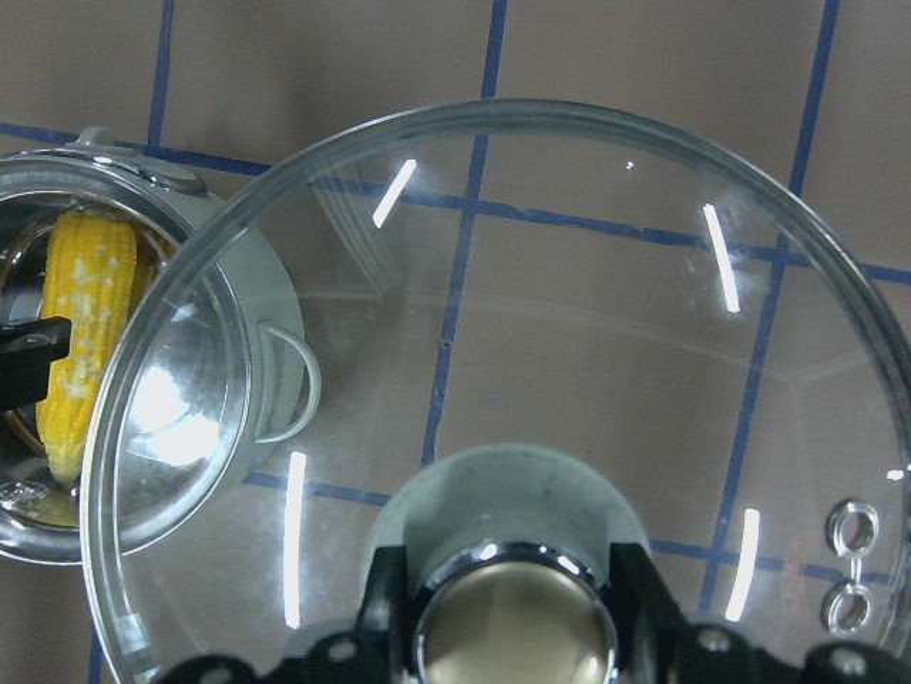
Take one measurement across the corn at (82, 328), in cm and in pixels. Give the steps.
Actual size: about 18.5 cm
Endpoints: (62, 482), (98, 215)
Apparent size = sqrt((98 - 62)^2 + (482 - 215)^2) = 269 px
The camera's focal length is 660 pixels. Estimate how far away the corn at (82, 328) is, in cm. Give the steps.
Depth = focal length * actual size / apparent size = 660 * 18.5 / 269 = 45.4 cm
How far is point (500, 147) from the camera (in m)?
0.490
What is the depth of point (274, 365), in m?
0.397
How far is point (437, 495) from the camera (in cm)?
16.4
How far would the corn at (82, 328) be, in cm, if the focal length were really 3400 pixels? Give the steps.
Depth = focal length * actual size / apparent size = 3400 * 18.5 / 269 = 233.8 cm
